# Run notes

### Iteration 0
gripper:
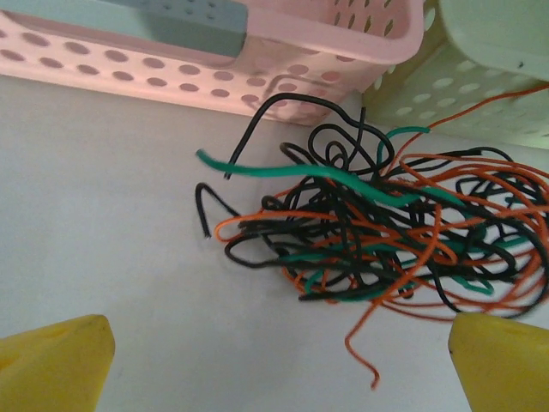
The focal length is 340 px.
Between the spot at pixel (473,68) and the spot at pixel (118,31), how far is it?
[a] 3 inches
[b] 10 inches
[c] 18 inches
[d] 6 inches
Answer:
[d] 6 inches
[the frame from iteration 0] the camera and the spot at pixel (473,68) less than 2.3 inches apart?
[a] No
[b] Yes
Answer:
[a] No

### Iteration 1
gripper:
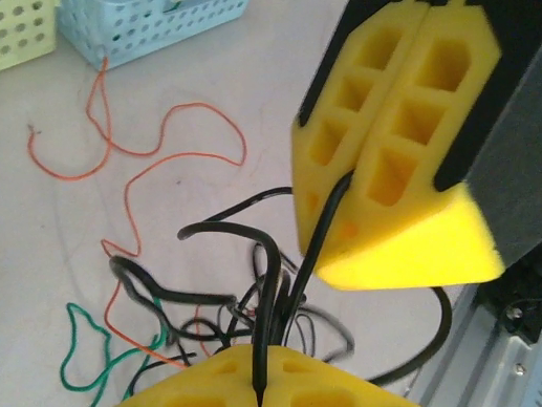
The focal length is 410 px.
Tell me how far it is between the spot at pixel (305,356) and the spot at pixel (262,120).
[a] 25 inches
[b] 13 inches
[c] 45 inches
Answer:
[b] 13 inches
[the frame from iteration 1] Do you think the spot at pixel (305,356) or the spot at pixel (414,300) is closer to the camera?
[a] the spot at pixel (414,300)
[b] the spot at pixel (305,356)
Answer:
[b] the spot at pixel (305,356)
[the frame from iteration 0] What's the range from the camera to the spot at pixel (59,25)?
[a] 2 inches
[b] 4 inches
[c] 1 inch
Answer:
[b] 4 inches
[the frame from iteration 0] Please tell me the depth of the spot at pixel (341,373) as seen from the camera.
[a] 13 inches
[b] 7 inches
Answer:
[b] 7 inches
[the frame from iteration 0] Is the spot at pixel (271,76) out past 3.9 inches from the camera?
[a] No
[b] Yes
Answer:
[b] Yes
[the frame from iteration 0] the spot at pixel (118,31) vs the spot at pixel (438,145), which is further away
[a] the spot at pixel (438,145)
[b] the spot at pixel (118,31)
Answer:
[a] the spot at pixel (438,145)
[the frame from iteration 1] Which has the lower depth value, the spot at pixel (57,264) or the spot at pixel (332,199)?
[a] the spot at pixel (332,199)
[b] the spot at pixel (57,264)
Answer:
[a] the spot at pixel (332,199)
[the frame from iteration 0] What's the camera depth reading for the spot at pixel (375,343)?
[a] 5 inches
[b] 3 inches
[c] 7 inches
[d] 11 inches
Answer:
[c] 7 inches
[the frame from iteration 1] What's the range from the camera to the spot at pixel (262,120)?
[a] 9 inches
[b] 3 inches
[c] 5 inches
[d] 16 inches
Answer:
[d] 16 inches
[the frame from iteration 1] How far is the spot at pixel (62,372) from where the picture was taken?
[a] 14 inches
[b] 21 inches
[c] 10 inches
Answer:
[c] 10 inches
